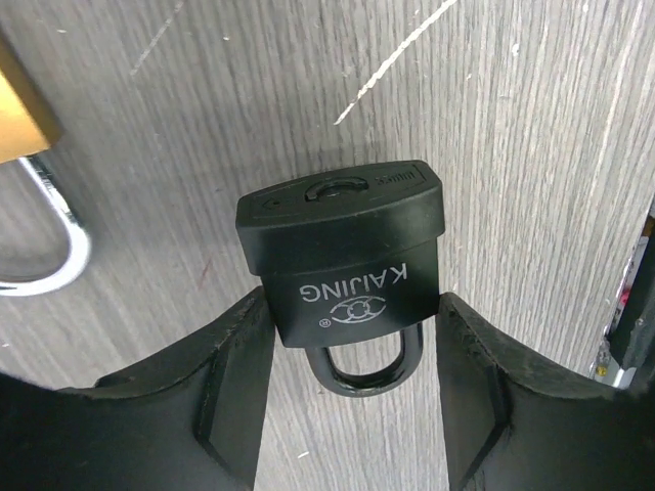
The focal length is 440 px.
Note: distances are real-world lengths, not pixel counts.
Q: Checking: how far is pixel 181,400 from pixel 55,165?
A: 11.0 cm
Q: What's the camera depth reading for pixel 559,272?
A: 19.2 cm
Q: From where the camera stands, is pixel 181,400 or pixel 55,165 closer?
A: pixel 181,400
